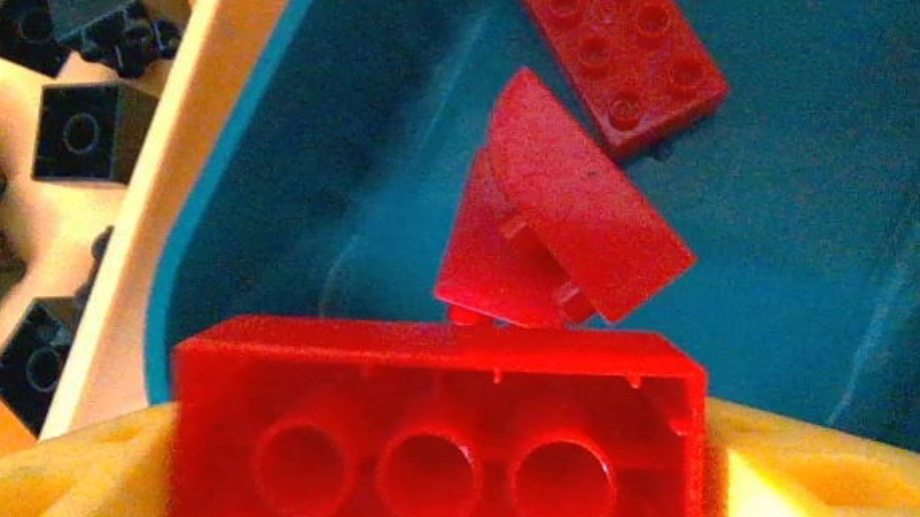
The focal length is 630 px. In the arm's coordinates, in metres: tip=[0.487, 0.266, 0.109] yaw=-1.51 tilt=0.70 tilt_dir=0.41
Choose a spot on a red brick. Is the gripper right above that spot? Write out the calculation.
Red brick: at (438, 424)
Going straight down, the gripper lands at: (432, 430)
Offset right in the image ≈ 0.008 m
Offset up in the image ≈ 0.005 m
Image right, in the arm's axes = (cos(yaw), sin(yaw)) = (cos(-1.51), sin(-1.51)) = (0.061, -0.998)
Image up, in the arm's axes = (-sin(yaw), cos(yaw)) = (0.998, 0.061)
Move = offset right × image right + offset up × image up = 0.008 × (0.061, -0.998) + 0.005 × (0.998, 0.061) = (0.005, -0.008) m
Target = tip + move = (0.487, 0.266) + (0.005, -0.008) = (0.492, 0.258) m
Distance to move = √(0.005² + (-0.008)²) = 0.009 m
Lined up (within 0.02 m)? 0.009 < 0.02, so yes
